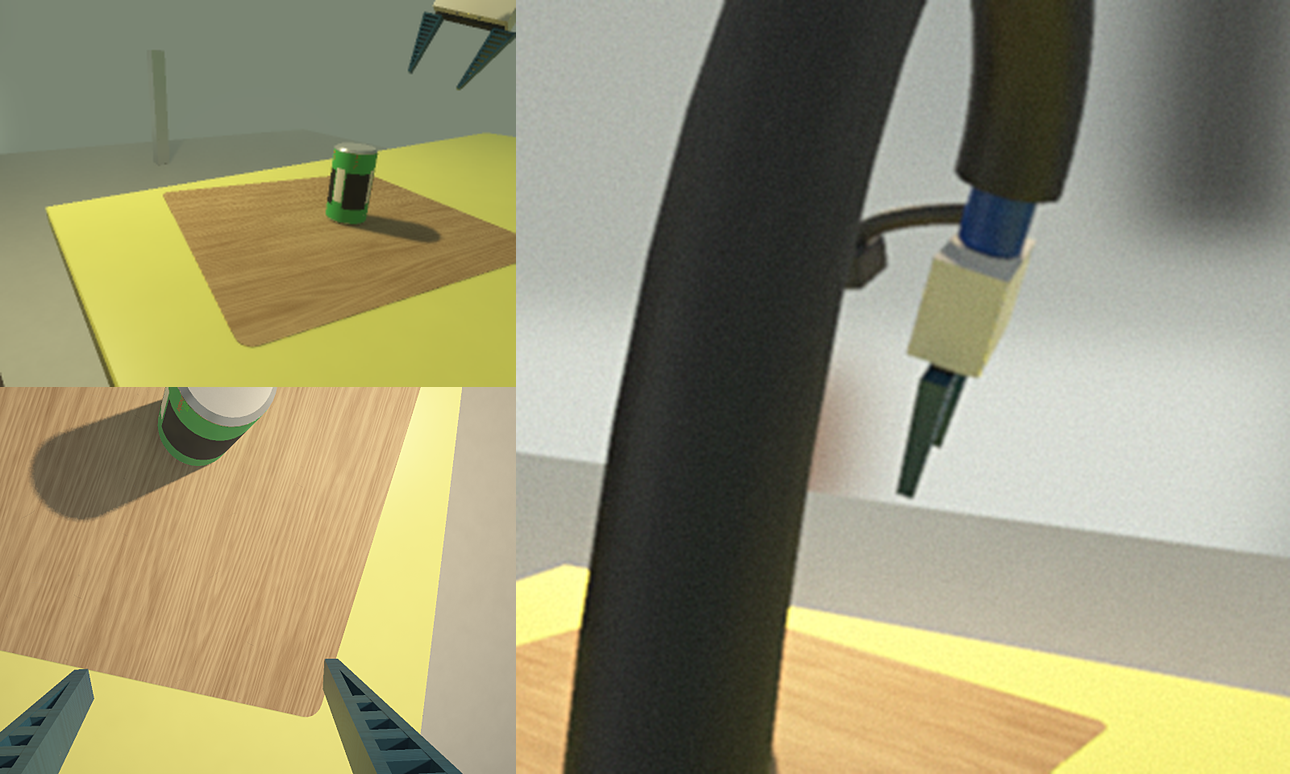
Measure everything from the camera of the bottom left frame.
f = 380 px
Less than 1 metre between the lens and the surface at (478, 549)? nope
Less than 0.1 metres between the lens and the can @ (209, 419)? nope
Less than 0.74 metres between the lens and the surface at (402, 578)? yep
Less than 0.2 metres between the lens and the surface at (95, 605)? nope
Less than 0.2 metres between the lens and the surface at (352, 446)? nope
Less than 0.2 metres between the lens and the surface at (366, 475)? nope
